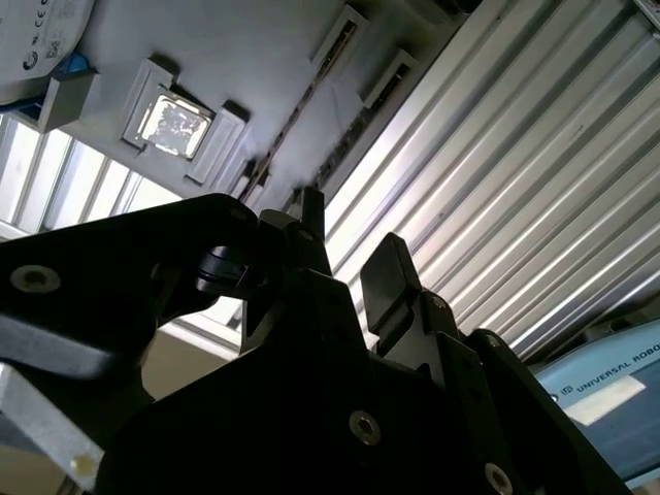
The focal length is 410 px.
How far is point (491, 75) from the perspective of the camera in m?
0.248

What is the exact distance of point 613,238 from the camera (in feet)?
1.011

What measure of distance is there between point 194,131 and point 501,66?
19.2cm

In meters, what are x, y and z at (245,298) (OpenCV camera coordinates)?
(-0.021, 0.013, 0.105)

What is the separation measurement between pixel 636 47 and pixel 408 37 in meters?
0.138

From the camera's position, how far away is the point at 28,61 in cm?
19.4

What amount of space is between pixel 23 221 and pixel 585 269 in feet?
1.411

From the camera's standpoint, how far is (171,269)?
0.292 ft

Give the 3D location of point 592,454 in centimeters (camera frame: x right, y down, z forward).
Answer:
(5.4, 4.2, 8.2)

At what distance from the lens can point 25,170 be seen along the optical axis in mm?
275

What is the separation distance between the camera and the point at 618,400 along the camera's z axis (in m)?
0.350

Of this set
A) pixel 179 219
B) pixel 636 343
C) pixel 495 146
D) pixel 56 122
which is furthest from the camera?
pixel 636 343

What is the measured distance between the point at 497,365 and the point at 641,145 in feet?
0.841

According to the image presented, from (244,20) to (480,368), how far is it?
22.0 centimetres

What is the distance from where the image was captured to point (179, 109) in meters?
0.242

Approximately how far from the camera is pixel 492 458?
66mm

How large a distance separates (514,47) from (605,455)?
15.63 inches

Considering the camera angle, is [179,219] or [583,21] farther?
[583,21]

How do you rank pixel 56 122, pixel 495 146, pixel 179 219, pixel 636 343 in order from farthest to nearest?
1. pixel 636 343
2. pixel 495 146
3. pixel 56 122
4. pixel 179 219

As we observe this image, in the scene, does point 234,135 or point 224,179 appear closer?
point 234,135

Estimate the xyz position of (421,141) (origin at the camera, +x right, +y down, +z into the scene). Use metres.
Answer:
(0.061, -0.069, 0.268)

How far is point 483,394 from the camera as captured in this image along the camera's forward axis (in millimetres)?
82

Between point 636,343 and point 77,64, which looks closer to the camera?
point 77,64
